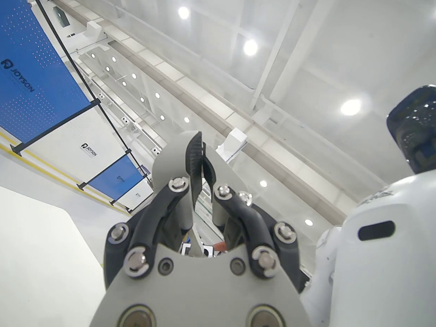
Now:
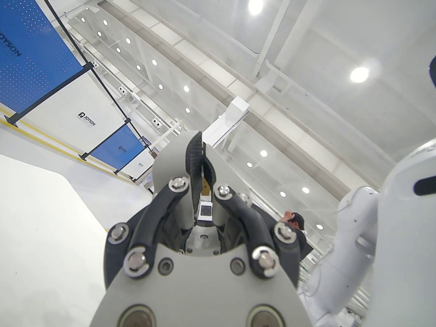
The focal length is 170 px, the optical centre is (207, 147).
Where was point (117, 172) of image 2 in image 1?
[113, 202]
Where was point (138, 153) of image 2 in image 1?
[135, 183]
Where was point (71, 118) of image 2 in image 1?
[74, 149]
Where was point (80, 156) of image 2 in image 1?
[78, 185]
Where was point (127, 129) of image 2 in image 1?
[127, 159]
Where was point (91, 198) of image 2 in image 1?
[86, 230]
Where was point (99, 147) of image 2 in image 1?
[97, 177]
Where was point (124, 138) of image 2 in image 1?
[123, 168]
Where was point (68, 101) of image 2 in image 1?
[73, 132]
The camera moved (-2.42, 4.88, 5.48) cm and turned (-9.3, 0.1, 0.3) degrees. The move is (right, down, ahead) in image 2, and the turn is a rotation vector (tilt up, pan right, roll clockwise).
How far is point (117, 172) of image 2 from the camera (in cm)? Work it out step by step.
Same point in image 1: (113, 202)
Lens distortion: small
Without the rotation = (113, 202) rotated by (9.3, -0.1, -0.3) degrees = (116, 173)
Disparity in x = 116 - 117 = -1 px, too small to triangulate
Depth ~ 422.9 cm
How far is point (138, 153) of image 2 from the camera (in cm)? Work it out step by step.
Same point in image 1: (135, 183)
Lens distortion: small
Without the rotation = (135, 183) rotated by (9.3, -0.1, -0.3) degrees = (136, 155)
Disparity in x = 136 - 138 = -2 px, too small to triangulate
Depth ~ 457.3 cm
